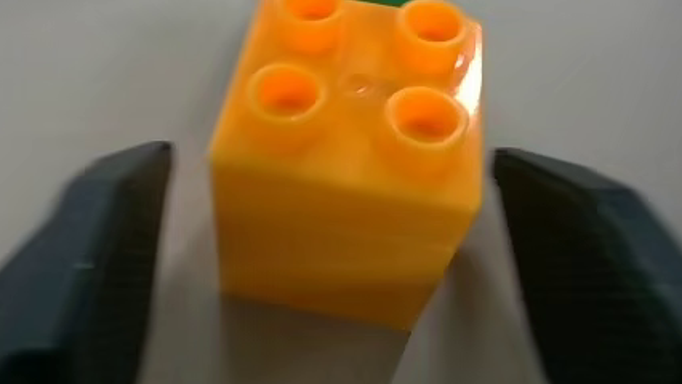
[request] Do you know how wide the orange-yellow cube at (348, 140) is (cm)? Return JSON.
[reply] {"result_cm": 3.3}
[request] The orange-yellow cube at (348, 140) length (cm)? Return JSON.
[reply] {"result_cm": 4.7}
